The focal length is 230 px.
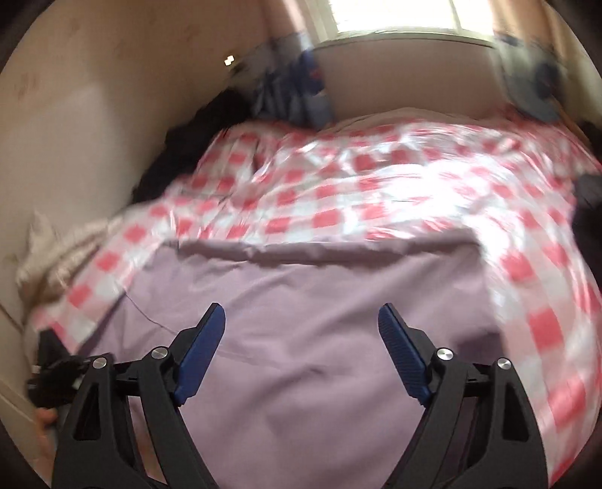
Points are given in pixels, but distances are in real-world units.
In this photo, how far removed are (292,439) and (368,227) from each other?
0.360 meters

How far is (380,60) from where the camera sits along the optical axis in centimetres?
72.5

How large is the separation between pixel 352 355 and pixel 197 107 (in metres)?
1.415

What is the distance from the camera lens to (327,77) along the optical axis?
2.722 feet

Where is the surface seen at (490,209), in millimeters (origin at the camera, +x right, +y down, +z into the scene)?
(375, -70, 339)

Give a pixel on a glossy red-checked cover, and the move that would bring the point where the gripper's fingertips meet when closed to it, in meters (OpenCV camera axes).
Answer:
[376, 196], offset (0.170, -0.147, 0.366)

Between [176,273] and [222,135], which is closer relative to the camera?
[176,273]

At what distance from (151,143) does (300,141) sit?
688 millimetres

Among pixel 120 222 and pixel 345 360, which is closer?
pixel 345 360

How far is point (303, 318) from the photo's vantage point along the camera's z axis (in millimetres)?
262

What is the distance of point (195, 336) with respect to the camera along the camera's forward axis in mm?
81

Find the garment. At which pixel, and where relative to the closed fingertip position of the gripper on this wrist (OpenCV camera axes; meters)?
(320,338), offset (0.021, 0.064, 0.106)

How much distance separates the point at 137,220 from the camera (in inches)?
20.73

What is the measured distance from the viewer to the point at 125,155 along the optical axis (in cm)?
70.5

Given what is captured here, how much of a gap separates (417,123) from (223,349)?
0.852m

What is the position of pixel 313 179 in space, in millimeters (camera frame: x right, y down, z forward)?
(38, -187, 643)

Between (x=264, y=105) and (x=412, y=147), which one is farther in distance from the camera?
(x=264, y=105)

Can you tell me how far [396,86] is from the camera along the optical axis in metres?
0.781

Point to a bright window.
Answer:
(395,14)

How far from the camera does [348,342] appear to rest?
220mm
